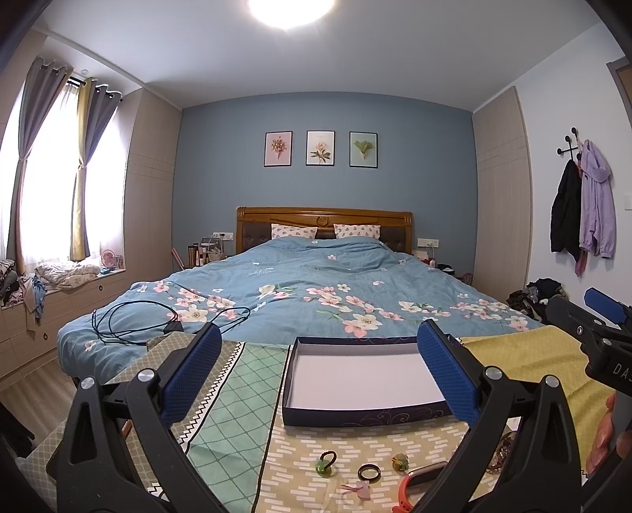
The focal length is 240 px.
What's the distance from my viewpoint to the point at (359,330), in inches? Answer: 24.6 in
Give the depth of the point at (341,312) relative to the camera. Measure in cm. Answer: 72.8 cm
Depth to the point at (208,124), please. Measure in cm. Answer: 239.3 cm
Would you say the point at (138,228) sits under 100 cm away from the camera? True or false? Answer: false
